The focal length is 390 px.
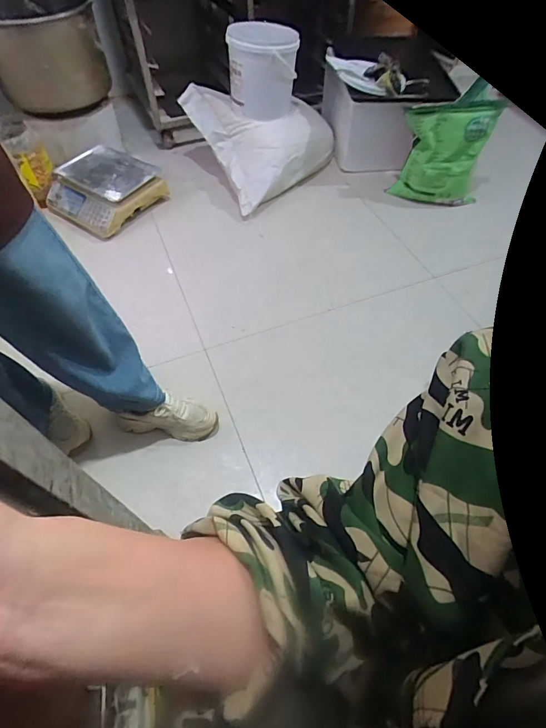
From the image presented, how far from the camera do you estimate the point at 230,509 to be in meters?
0.331

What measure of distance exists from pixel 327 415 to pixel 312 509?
0.763 m

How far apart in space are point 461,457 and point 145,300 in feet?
4.034

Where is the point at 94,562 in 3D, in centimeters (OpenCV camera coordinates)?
(-8.9, 9.9, 19.6)

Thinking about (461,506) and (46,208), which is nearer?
(461,506)

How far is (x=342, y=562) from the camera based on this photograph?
273 millimetres

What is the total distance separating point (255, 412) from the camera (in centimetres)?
105.3

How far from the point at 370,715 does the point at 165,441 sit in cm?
72.3

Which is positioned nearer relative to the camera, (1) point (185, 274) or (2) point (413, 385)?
(2) point (413, 385)

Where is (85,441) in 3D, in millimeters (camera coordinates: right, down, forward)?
(-461, 191, 970)

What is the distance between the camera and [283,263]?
1472 millimetres

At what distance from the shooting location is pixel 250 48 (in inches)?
54.50

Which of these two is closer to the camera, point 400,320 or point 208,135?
point 400,320

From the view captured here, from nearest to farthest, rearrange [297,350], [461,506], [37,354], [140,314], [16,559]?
[16,559] < [461,506] < [37,354] < [297,350] < [140,314]

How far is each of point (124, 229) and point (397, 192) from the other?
41.32 inches

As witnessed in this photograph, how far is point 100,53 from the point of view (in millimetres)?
1442

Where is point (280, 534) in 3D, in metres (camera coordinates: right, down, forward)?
(0.006, 0.127, 0.294)

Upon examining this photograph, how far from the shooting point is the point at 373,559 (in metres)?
0.257

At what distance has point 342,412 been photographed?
1060mm

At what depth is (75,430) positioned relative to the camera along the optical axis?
3.148ft

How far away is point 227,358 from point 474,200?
119.4 centimetres

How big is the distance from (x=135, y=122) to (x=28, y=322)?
59.03 inches

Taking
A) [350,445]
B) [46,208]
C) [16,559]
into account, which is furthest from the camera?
[46,208]
